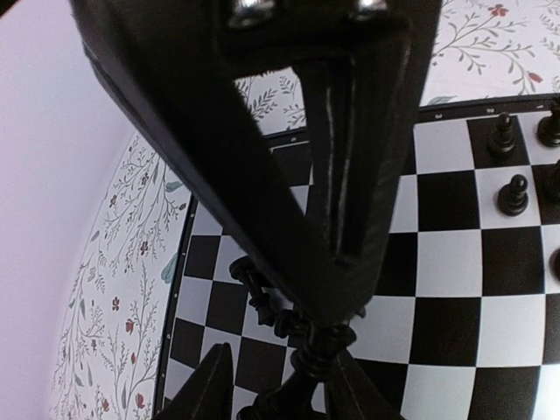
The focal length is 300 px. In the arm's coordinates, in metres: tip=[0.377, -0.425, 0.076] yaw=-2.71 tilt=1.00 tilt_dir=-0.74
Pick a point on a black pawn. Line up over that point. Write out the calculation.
Black pawn: pixel (512, 197)
Where the gripper would land: (335, 349)
Error right in the picture: about 0.096 m
Error up in the picture: about 0.055 m
Picture right, in the arm's axes = (cos(yaw), sin(yaw)) = (cos(-2.71), sin(-2.71)) = (-0.908, -0.418)
Picture up, in the arm's axes = (-sin(yaw), cos(yaw)) = (0.418, -0.908)
Move = error right * picture right + error up * picture up = 0.096 * (-0.908, -0.418) + 0.055 * (0.418, -0.908) = (-0.064, -0.090) m
Goal = tip + move = (0.377, -0.425) + (-0.064, -0.090) = (0.313, -0.515) m
Distance to move = sqrt((-0.064)^2 + (-0.090)^2) = 0.110 m
Already lined up (within 0.02 m)? 0.110 >= 0.02, so no
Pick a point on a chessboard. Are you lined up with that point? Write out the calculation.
Chessboard: pixel (458, 343)
Where the gripper would land: (335, 349)
Error right in the picture: about 0.060 m
Error up in the picture: about -0.003 m
Picture right, in the arm's axes = (cos(yaw), sin(yaw)) = (cos(-2.71), sin(-2.71)) = (-0.908, -0.418)
Picture up, in the arm's axes = (-sin(yaw), cos(yaw)) = (0.418, -0.908)
Move = error right * picture right + error up * picture up = 0.060 * (-0.908, -0.418) + (-0.003) * (0.418, -0.908) = (-0.056, -0.022) m
Goal = tip + move = (0.377, -0.425) + (-0.056, -0.022) = (0.321, -0.447) m
Distance to move = sqrt((-0.056)^2 + (-0.022)^2) = 0.060 m
Lined up (within 0.02 m)? 0.060 >= 0.02, so no
